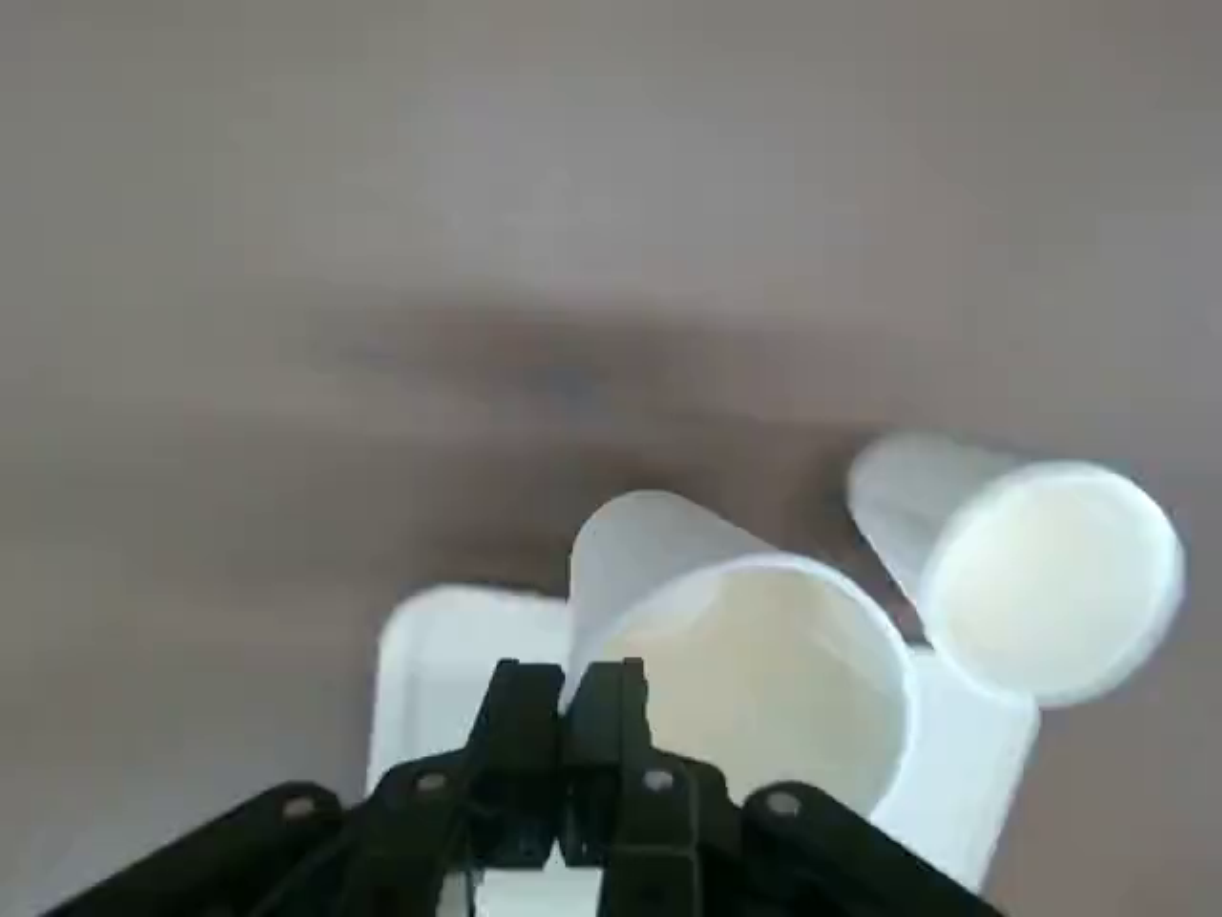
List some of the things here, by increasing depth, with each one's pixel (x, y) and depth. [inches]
white paper cup: [1053, 583], 10.4 in
white tray: [440, 650], 13.0 in

